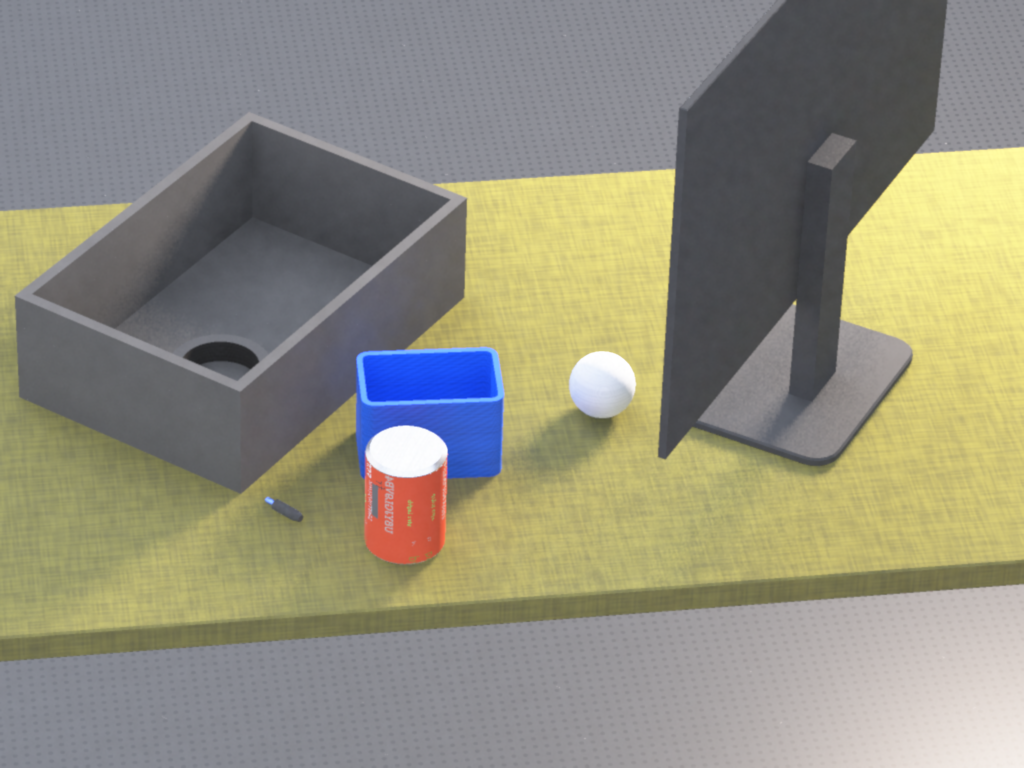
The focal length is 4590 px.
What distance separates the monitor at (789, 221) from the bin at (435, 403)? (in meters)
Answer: approx. 0.37 m
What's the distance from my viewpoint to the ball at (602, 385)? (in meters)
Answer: approx. 4.35 m
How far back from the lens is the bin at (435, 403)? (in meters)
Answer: approx. 4.25 m
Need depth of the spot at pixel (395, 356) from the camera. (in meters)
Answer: approx. 4.31 m
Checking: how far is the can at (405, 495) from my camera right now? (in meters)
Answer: approx. 4.15 m
